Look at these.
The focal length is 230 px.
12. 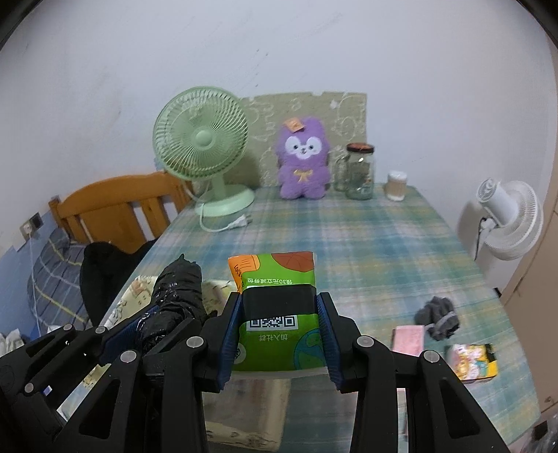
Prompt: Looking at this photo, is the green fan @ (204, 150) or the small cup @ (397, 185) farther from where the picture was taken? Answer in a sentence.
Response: Of the green fan @ (204, 150) and the small cup @ (397, 185), the more remote from the camera is the small cup.

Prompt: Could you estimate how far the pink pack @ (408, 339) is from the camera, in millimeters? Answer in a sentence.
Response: Measured from the camera, the pink pack @ (408, 339) is 215 mm away.

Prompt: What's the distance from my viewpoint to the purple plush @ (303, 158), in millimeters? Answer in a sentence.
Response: The purple plush @ (303, 158) lies at roughly 542 mm from the camera.

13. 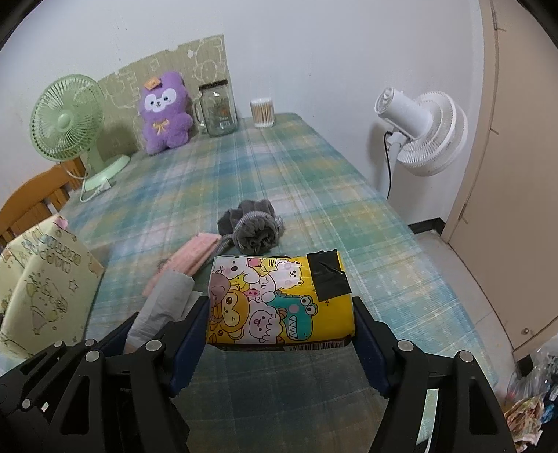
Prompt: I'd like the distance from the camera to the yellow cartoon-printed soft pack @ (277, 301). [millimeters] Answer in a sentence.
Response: The camera sees the yellow cartoon-printed soft pack @ (277, 301) at a depth of 102 mm.

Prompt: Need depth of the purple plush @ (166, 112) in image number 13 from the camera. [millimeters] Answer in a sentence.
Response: The purple plush @ (166, 112) in image number 13 lies at roughly 454 mm from the camera.

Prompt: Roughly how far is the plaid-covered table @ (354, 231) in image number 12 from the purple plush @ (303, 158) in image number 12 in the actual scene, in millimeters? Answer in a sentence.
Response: The distance from the plaid-covered table @ (354, 231) in image number 12 to the purple plush @ (303, 158) in image number 12 is 225 mm.

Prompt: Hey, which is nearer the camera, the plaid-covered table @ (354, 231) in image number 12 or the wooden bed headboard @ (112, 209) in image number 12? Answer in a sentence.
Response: Comparing the plaid-covered table @ (354, 231) in image number 12 with the wooden bed headboard @ (112, 209) in image number 12, the nearer to the camera is the plaid-covered table.

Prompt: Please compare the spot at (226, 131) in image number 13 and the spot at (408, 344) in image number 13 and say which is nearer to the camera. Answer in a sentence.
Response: Between the spot at (226, 131) in image number 13 and the spot at (408, 344) in image number 13, the lens is nearest to the spot at (408, 344) in image number 13.

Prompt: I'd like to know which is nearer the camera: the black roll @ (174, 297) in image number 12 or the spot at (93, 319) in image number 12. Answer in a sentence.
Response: Between the black roll @ (174, 297) in image number 12 and the spot at (93, 319) in image number 12, the one more in the foreground is the black roll @ (174, 297) in image number 12.

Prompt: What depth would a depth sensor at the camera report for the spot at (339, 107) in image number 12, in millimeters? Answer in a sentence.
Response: The distance from the camera to the spot at (339, 107) in image number 12 is 546 mm.

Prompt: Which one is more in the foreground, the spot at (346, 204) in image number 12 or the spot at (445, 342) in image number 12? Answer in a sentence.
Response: Of the two, the spot at (346, 204) in image number 12 and the spot at (445, 342) in image number 12, the one nearest the camera is the spot at (445, 342) in image number 12.

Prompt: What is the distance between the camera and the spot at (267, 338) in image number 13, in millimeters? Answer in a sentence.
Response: The camera is separated from the spot at (267, 338) in image number 13 by 92 mm.

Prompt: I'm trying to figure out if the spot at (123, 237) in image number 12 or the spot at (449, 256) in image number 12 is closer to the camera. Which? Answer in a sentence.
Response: Between the spot at (449, 256) in image number 12 and the spot at (123, 237) in image number 12, the nearer to the camera turns out to be the spot at (449, 256) in image number 12.

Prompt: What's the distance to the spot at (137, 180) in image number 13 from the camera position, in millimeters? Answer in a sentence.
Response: In camera coordinates, the spot at (137, 180) in image number 13 has a depth of 397 mm.

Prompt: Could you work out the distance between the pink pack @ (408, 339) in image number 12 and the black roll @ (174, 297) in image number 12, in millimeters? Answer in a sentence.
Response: The direct distance between the pink pack @ (408, 339) in image number 12 and the black roll @ (174, 297) in image number 12 works out to 256 mm.

